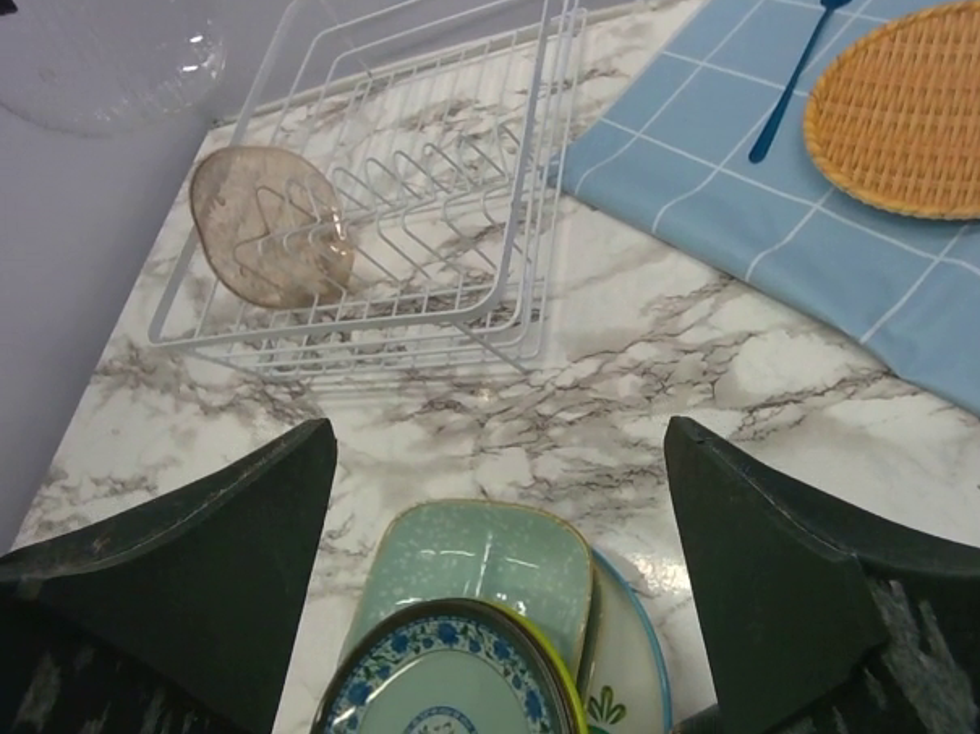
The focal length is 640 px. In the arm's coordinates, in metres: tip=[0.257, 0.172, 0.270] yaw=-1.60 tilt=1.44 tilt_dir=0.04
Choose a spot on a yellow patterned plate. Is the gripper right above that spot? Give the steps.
Yellow patterned plate: pixel (919, 125)
Spot straight below the gripper: (707, 607)
Error right in the picture ≈ 0.185 m
Error up in the picture ≈ 0.279 m
Picture right, in the arm's axes = (cos(yaw), sin(yaw)) = (cos(-1.60), sin(-1.60)) = (-0.029, -1.000)
Picture up, in the arm's axes = (-sin(yaw), cos(yaw)) = (1.000, -0.029)
Move = error right × picture right + error up × picture up = 0.185 × (-0.029, -1.000) + 0.279 × (1.000, -0.029) = (0.274, -0.193) m
Target = tip + move = (0.257, 0.172) + (0.274, -0.193) = (0.531, -0.021) m
Length of the move = √(0.274² + (-0.193)²) = 0.335 m
Lined up (within 0.02 m)? 0.335 ≥ 0.02, so no
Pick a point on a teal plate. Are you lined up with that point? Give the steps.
Teal plate: pixel (451, 668)
Spot straight below the gripper: (707, 607)
Error right in the picture ≈ -0.119 m
Error up in the picture ≈ -0.029 m
Picture right, in the arm's axes = (cos(yaw), sin(yaw)) = (cos(-1.60), sin(-1.60)) = (-0.029, -1.000)
Picture up, in the arm's axes = (-sin(yaw), cos(yaw)) = (1.000, -0.029)
Move = error right × picture right + error up × picture up = -0.119 × (-0.029, -1.000) + (-0.029) × (1.000, -0.029) = (-0.026, 0.120) m
Target = tip + move = (0.257, 0.172) + (-0.026, 0.120) = (0.231, 0.292) m
Length of the move = √((-0.026)² + 0.120²) = 0.123 m
Lined up (within 0.02 m)? 0.123 ≥ 0.02, so no
